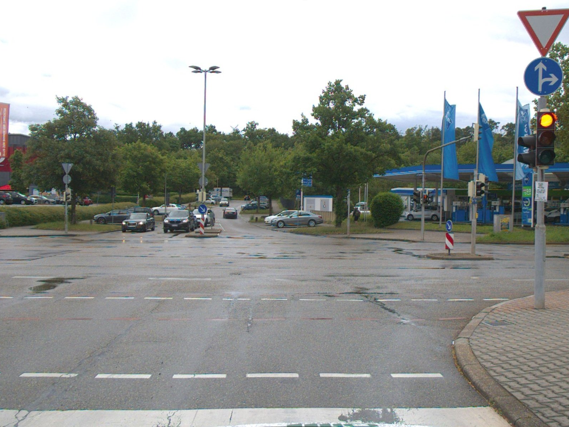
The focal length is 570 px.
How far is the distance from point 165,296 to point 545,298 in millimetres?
6895

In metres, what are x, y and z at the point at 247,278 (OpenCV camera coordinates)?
(-0.88, 1.48, 13.67)

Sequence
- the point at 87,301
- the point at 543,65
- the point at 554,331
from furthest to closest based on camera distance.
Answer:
the point at 87,301
the point at 543,65
the point at 554,331

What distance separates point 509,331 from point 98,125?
4400 cm

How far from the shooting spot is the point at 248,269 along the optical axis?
15819 mm

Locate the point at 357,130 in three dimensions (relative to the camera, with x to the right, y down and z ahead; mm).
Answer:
(5601, -6079, 44006)

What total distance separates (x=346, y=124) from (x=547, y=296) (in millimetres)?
35566

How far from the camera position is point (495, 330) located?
294 inches

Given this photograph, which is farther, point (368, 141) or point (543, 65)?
point (368, 141)

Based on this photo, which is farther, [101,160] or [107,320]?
[101,160]

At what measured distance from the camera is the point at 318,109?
44.6 meters

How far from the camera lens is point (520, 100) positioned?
41711mm

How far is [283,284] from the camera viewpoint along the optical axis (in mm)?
12738

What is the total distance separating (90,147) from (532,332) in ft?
133

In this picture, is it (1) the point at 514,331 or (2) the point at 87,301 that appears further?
(2) the point at 87,301

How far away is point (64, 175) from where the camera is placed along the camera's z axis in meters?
43.4

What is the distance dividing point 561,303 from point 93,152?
39193 mm

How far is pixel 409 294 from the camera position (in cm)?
1138

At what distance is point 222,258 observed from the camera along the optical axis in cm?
1958

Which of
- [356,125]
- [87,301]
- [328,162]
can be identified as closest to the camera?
[87,301]

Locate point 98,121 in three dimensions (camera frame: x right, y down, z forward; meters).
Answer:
(-14.88, -7.05, 46.49)

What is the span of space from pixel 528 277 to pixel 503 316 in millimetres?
6639

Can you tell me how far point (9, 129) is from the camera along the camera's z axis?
4537 cm
